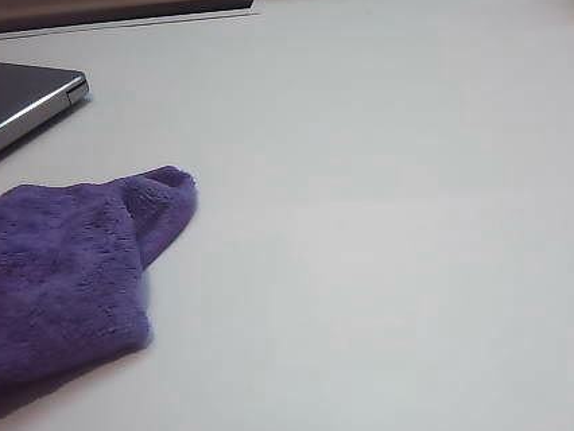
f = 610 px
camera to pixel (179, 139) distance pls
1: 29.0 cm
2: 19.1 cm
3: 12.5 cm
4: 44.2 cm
4: 44.2 cm
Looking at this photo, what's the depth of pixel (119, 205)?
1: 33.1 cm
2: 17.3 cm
1: 33.1 cm
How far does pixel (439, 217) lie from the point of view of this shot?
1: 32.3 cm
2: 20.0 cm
1: 32.3 cm
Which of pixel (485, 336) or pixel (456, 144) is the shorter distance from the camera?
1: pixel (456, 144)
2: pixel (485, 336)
2: pixel (485, 336)
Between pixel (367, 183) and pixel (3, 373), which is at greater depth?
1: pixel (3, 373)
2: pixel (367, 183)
2: pixel (367, 183)
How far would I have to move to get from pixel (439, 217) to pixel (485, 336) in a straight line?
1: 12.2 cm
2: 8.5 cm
2: 8.5 cm
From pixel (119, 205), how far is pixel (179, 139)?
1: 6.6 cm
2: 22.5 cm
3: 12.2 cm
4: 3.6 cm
3: 12.2 cm
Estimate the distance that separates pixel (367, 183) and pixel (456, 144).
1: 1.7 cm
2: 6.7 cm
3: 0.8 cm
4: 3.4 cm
2: 6.7 cm
